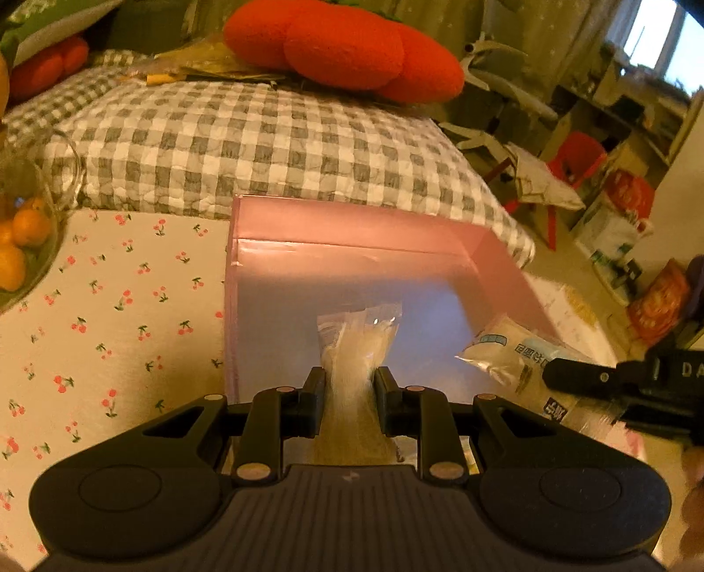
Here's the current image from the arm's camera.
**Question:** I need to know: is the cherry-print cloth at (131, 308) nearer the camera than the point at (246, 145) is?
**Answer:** yes

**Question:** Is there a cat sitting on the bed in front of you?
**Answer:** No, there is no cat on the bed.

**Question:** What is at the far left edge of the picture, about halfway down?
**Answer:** It is a clear container holding small orange fruits.

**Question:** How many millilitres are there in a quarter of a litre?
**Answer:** 250 millilitres

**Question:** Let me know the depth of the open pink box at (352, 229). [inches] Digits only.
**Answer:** 11.0

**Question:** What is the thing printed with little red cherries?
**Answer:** A cream-coloured cloth

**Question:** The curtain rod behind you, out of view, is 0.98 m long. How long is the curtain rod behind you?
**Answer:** The curtain rod is 0.98 m long.

